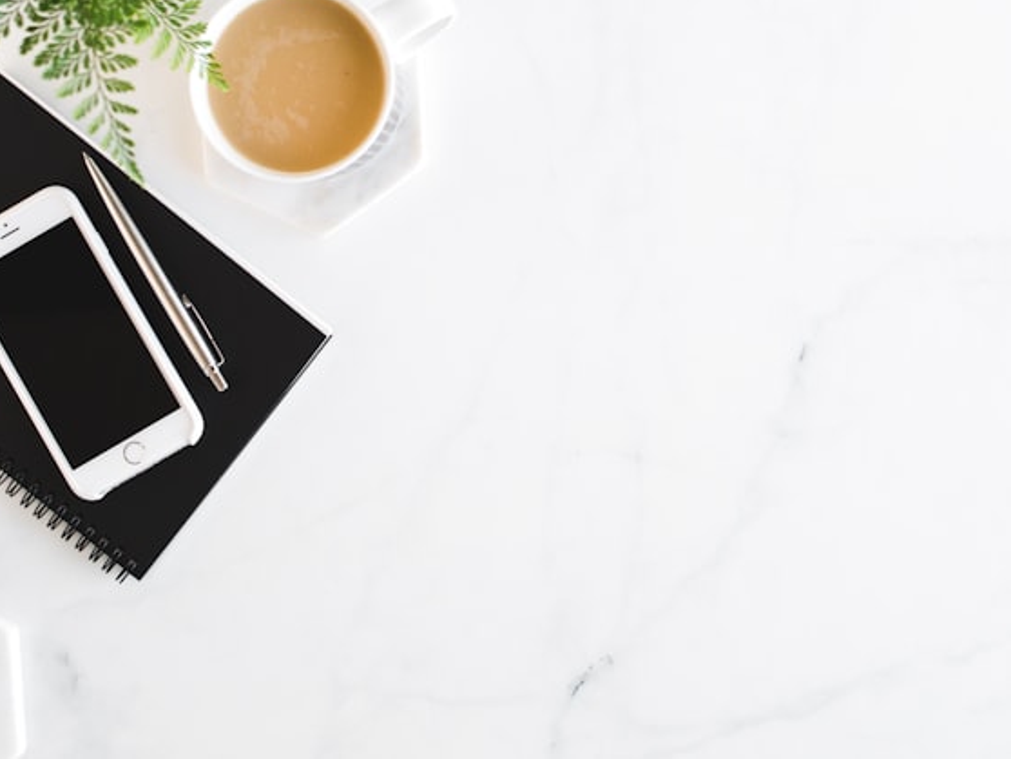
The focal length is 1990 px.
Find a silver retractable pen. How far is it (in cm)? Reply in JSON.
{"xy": [163, 285], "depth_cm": 92.2}
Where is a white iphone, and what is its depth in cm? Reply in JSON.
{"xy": [73, 341], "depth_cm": 92.2}
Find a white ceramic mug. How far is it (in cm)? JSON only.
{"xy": [386, 35], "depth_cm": 88.9}
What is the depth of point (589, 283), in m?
0.957
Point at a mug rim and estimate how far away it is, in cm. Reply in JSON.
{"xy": [205, 87], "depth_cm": 89.6}
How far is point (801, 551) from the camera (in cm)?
96.3
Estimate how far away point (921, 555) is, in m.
0.966
